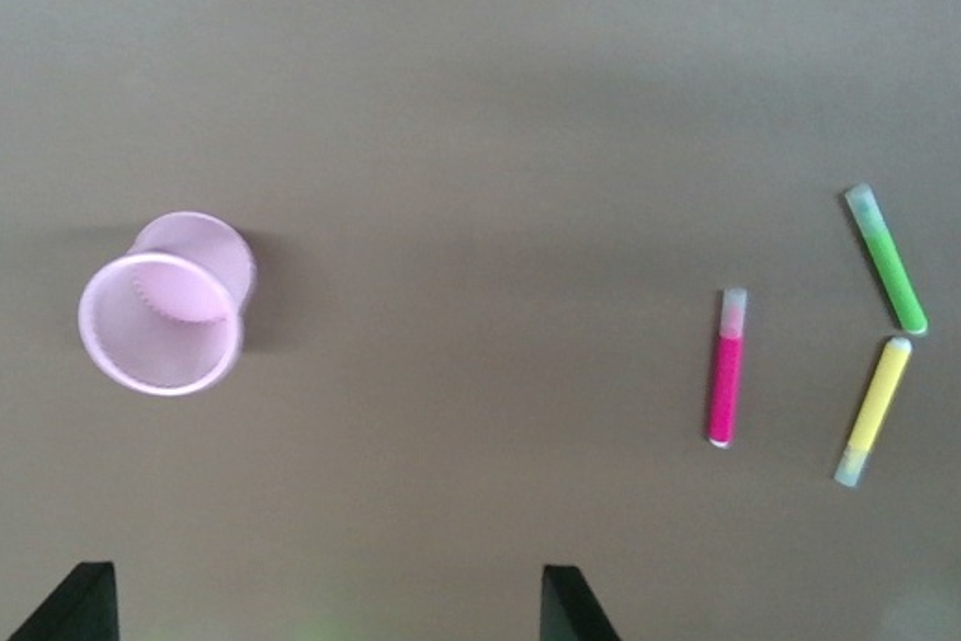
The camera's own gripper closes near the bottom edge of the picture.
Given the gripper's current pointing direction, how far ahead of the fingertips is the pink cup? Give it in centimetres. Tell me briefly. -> The pink cup: 34.0 cm.
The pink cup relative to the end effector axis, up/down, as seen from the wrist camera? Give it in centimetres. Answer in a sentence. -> It's 4.1 cm up.
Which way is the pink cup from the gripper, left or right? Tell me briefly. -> Left, as far as I can tell.
